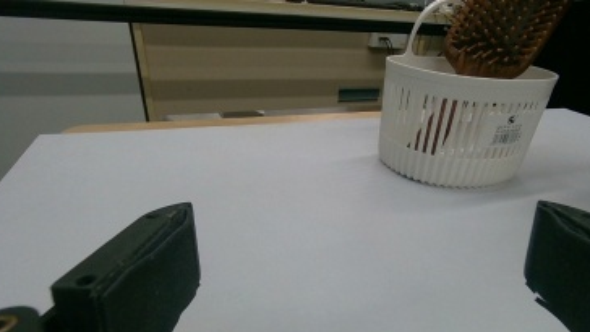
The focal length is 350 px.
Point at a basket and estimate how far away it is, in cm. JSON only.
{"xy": [459, 120], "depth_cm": 29.1}
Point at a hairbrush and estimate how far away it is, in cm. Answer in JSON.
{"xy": [503, 28], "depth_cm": 31.1}
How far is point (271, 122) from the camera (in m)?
0.482
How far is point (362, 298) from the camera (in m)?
0.199
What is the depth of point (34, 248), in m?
0.218
